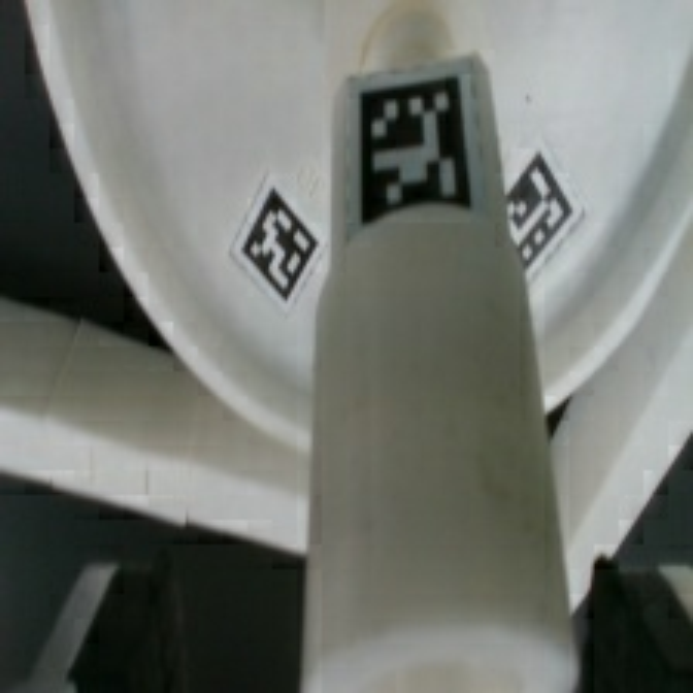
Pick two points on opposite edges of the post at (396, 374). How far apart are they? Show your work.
Actual size ≈ 3.7 cm
Endpoints: (317, 374), (536, 374)
Size in pixels = 536 − 317 = 219 px
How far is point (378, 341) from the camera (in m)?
0.077
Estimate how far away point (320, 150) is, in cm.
15.8
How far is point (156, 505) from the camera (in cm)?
19.1
